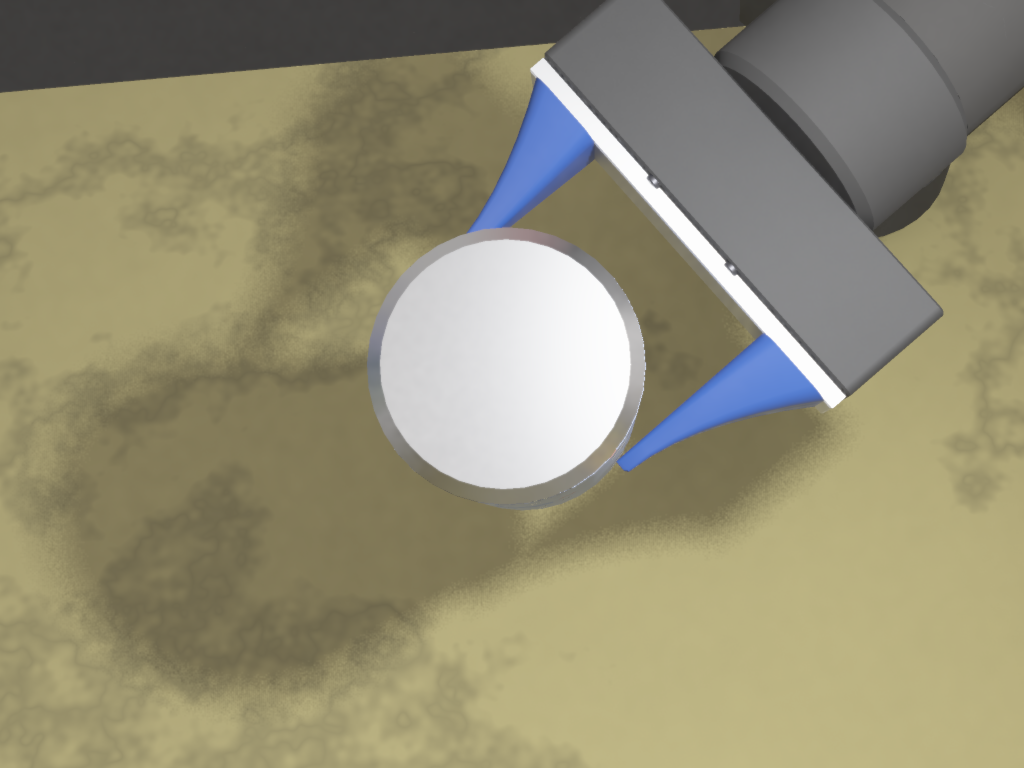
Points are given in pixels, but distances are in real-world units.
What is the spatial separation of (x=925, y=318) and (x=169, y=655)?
0.360 metres

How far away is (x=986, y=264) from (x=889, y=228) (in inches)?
1.92

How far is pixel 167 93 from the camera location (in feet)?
2.779

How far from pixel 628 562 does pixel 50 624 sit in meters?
0.244

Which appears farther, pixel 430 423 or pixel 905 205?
pixel 905 205

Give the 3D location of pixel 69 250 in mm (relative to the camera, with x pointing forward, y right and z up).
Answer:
(796, -211, 64)

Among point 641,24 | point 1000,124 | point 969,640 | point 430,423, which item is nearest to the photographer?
point 430,423

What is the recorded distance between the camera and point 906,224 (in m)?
0.793

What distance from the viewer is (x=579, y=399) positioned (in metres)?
0.436

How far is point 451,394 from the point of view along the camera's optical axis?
43.8 centimetres

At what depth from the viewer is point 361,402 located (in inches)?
29.55

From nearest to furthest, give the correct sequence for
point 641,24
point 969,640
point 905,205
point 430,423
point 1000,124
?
1. point 430,423
2. point 641,24
3. point 969,640
4. point 905,205
5. point 1000,124

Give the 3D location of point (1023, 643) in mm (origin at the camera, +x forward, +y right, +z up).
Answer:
(688, 211, -107)

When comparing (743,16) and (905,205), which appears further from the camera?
(905,205)

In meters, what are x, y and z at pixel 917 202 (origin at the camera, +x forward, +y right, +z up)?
(0.782, 0.190, 0.085)

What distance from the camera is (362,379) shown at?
75.7cm

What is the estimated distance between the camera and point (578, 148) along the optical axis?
0.485m

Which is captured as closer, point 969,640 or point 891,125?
point 891,125

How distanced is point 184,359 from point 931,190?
0.357 meters

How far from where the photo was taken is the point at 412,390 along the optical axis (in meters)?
0.439

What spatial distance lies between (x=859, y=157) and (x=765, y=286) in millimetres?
45

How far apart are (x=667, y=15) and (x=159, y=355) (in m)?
0.360

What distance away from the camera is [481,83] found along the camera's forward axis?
84.9 centimetres
